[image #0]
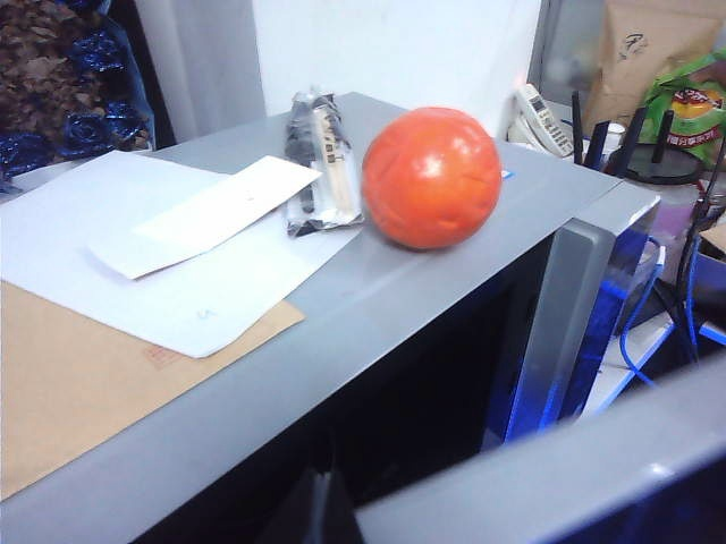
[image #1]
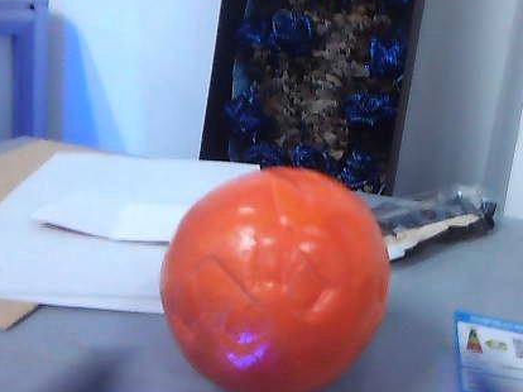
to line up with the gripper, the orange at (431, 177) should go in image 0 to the left.
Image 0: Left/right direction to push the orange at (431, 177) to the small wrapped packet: left.
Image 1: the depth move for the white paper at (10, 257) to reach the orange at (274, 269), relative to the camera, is closer
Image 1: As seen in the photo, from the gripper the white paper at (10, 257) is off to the left.
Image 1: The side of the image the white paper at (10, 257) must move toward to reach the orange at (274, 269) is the right.
